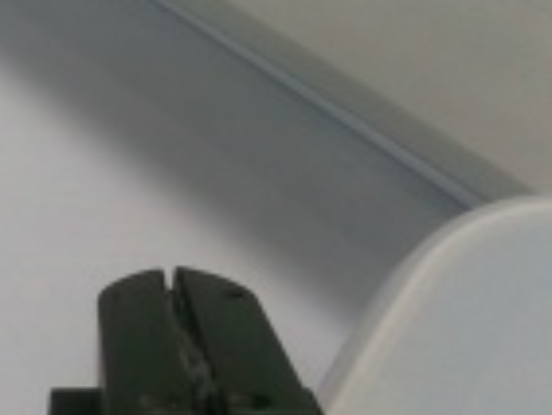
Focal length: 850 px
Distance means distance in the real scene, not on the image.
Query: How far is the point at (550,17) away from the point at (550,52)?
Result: 11 mm.
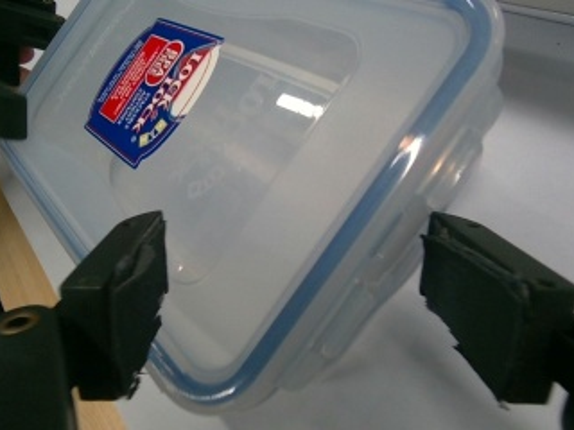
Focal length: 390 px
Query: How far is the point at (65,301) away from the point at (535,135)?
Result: 163 mm.
